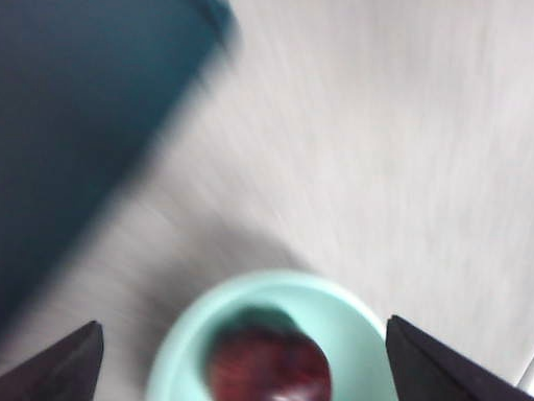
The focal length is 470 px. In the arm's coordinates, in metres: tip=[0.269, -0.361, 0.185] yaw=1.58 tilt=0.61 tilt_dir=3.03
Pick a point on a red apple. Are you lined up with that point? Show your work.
Red apple: pixel (270, 378)
Spot straight below the gripper: (231, 334)
Error right in the image ~ 0.017 m
Error up in the image ~ -0.019 m
Image right, in the arm's axes = (cos(yaw), sin(yaw)) = (cos(1.58), sin(1.58)) = (-0.009, 1.000)
Image up, in the arm's axes = (-sin(yaw), cos(yaw)) = (-1.000, -0.009)
Move = error right * image right + error up * image up = 0.017 * (-0.009, 1.000) + (-0.019) * (-1.000, -0.009) = (0.019, 0.017) m
New position = tip + move = (0.269, -0.361) + (0.019, 0.017) = (0.288, -0.344) m
Distance to move = sqrt(0.019**2 + 0.017**2) = 0.025 m
Lined up (within 0.02 m)? 0.025 >= 0.02, so no
